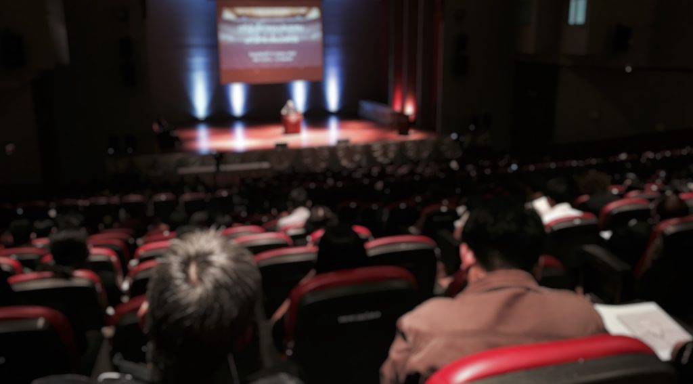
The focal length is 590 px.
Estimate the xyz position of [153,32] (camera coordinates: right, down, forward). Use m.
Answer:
(-6.09, -5.06, 18.80)

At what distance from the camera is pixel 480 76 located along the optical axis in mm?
17109

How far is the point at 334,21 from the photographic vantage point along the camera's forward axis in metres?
20.5

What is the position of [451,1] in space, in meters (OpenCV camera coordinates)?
(2.87, -5.18, 16.17)

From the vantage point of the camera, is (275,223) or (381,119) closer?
(275,223)

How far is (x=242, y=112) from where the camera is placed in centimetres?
2052

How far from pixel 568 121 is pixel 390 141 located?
4721mm

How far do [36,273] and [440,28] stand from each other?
14471mm

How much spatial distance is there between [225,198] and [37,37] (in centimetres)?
524

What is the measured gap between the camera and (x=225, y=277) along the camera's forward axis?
1.33 metres

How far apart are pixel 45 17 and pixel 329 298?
437 inches

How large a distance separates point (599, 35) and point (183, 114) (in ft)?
41.8

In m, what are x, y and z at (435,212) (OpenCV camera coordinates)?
(0.85, 0.20, 5.67)

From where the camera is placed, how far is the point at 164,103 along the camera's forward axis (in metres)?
19.3

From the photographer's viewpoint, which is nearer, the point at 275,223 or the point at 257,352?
the point at 257,352

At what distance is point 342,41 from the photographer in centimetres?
2078

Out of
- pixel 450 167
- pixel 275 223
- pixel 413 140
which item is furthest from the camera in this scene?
pixel 413 140

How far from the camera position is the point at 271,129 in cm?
1833

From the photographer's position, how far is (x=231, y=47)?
60.6ft

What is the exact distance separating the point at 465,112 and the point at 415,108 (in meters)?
1.60

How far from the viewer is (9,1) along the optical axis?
10.7 meters

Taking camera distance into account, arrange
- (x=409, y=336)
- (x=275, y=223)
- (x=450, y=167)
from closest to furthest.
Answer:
(x=409, y=336), (x=275, y=223), (x=450, y=167)
